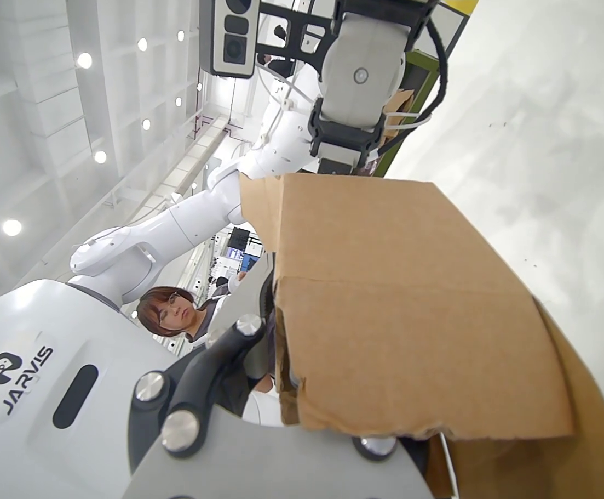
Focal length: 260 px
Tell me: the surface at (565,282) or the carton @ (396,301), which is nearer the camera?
The carton @ (396,301) is the nearer one.
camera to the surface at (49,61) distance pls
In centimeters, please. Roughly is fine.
Depth: 313 centimeters.
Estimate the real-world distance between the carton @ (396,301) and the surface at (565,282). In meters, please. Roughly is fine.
About 0.22 meters, straight-line.
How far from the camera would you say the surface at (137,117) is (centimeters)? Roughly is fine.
It's 482 centimeters away.
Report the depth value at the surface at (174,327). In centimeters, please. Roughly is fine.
About 95 centimeters.
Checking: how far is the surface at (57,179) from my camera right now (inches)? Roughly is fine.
Roughly 146 inches from the viewpoint.
